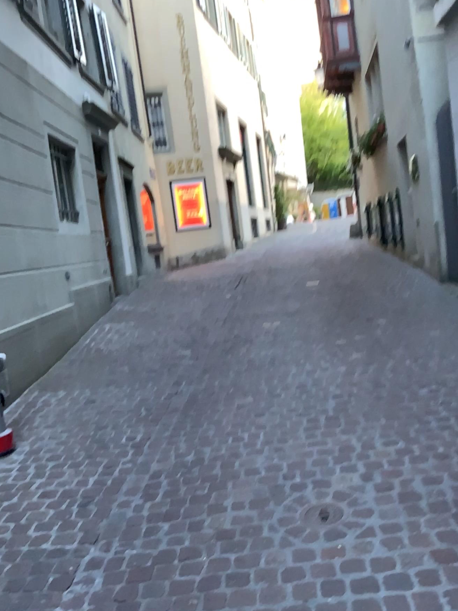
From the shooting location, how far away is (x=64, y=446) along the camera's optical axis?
3.35m

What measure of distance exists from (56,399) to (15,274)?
4.34 ft

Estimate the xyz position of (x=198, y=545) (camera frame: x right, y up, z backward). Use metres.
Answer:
(-0.12, -0.95, -2.19)

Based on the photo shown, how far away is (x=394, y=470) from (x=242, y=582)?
88 centimetres

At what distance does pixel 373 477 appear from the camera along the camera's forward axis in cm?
242

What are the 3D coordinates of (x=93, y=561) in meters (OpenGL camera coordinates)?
(-0.54, -1.02, -2.22)

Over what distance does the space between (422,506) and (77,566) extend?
137 centimetres

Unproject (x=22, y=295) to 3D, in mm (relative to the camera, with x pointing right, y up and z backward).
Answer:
(-1831, 92, -4964)

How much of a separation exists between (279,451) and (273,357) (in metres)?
1.64

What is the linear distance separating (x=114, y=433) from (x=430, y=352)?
2.22 m

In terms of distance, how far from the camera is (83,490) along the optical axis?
9.16 feet

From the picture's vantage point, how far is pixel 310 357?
4268mm

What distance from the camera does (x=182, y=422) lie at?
346 cm

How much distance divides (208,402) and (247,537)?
160 centimetres

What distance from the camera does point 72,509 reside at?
2.63 m

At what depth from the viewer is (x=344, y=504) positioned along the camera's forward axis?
7.46 feet

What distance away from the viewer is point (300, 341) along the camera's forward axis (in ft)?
15.5

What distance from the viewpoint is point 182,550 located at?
85.9 inches
